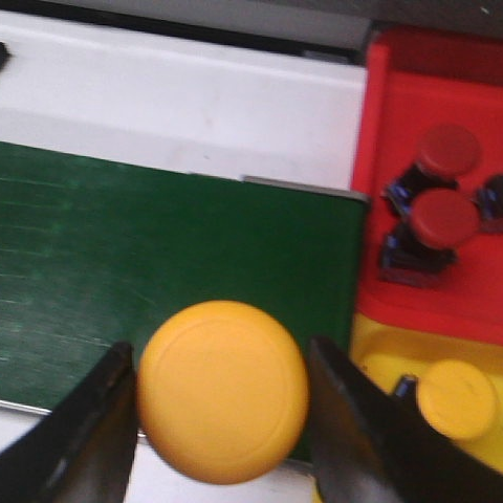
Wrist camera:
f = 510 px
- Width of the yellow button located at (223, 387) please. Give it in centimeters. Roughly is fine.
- Looks like 3 centimeters.
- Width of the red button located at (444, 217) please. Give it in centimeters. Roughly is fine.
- Looks like 4 centimeters.
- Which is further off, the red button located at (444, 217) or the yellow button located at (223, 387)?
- Looks like the red button.
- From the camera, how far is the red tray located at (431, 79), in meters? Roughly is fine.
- Maybe 0.43 meters.
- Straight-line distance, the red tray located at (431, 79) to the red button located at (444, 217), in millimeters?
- It's about 192 millimeters.
